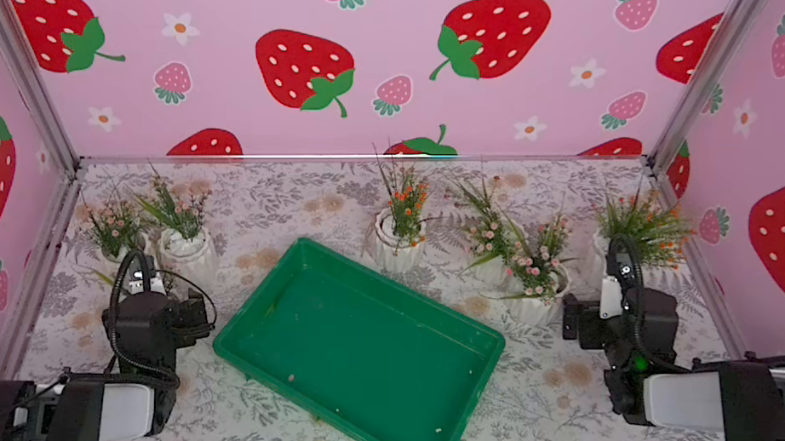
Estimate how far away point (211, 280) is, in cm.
105.2
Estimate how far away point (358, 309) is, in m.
1.02
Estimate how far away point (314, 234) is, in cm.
112.8
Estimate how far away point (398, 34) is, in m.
1.06
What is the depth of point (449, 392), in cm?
87.3
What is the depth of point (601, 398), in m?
0.93
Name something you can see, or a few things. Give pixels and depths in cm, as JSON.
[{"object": "green grass pot", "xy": [649, 229], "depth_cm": 96.2}, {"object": "orange gypsophila pot", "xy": [399, 231], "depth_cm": 104.3}]
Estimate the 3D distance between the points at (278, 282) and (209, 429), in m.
0.24
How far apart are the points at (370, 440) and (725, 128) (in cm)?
80.2
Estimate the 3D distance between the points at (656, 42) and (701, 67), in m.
0.10
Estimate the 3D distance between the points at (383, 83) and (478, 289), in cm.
41.1
